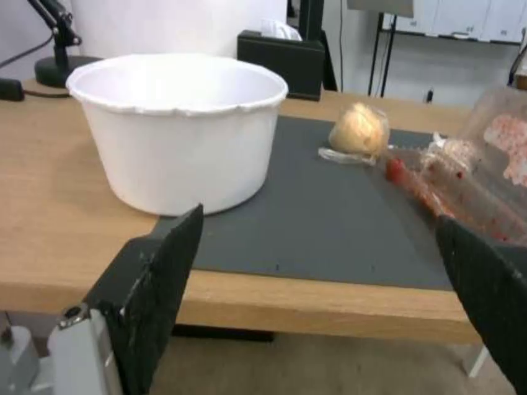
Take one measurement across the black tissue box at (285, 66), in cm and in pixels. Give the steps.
Real size ≈ 19.4 cm
Edges: (238, 59), (323, 72)
Apparent size = sqrt((323 - 238)^2 + (72 - 59)^2) = 86 px
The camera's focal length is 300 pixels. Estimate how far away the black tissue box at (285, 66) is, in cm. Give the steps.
Distance = focal length * real size / apparent size = 300 * 19.4 / 86 = 67.7 cm
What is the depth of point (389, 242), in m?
0.325
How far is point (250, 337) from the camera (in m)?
1.197
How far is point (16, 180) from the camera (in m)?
0.343
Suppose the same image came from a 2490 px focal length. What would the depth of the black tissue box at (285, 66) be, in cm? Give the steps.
Distance = focal length * real size / apparent size = 2490 * 19.4 / 86 = 561.7 cm
